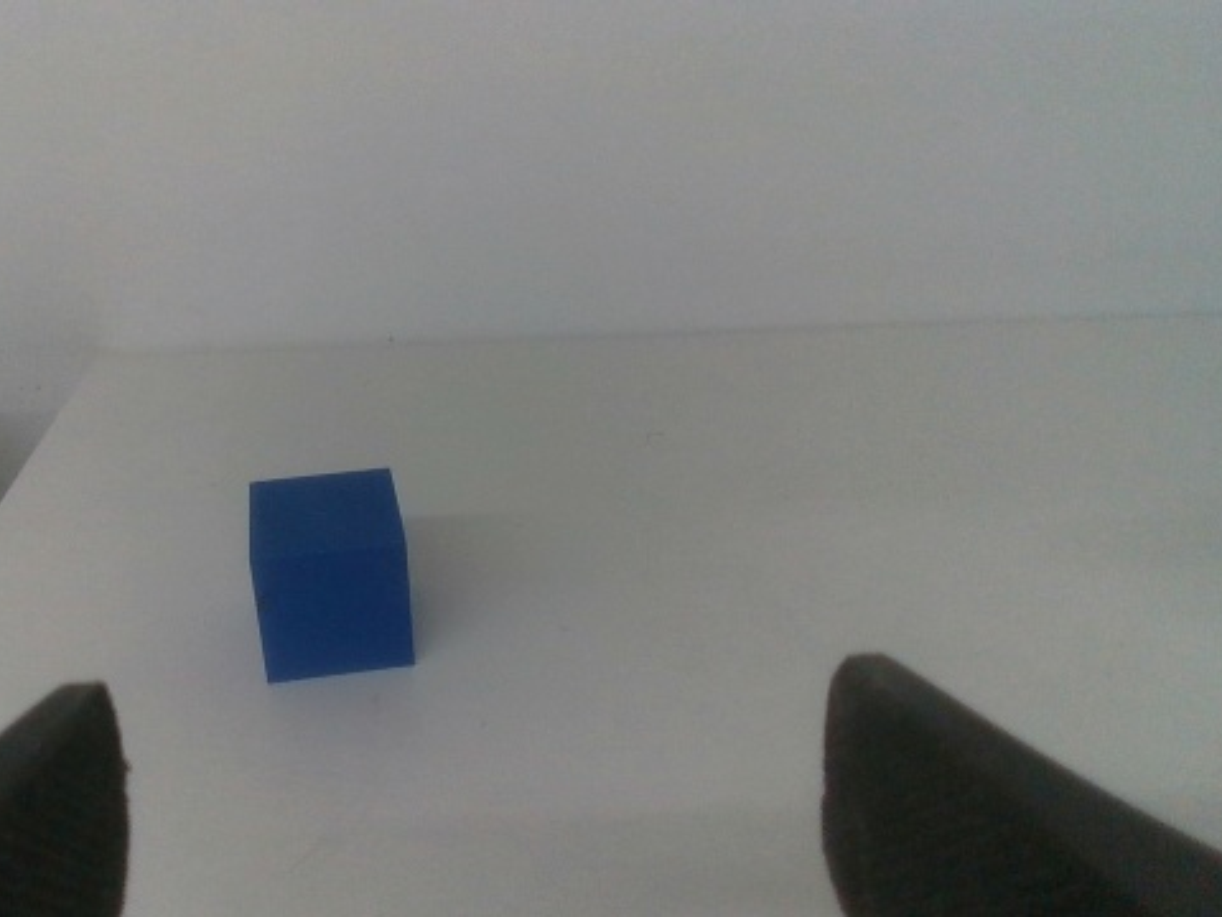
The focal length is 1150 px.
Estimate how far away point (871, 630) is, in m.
0.392
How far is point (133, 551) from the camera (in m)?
0.465
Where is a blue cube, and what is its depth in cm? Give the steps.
Position in the image: (332, 574)
Opposite edges: (320, 474), (341, 674)
Apparent size = sqrt((341 - 320)^2 + (674 - 474)^2) = 201 px
Real size: about 6.9 cm
Depth = focal length * real size / apparent size = 1150 * 6.9 / 201 = 39.5 cm
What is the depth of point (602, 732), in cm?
35.5
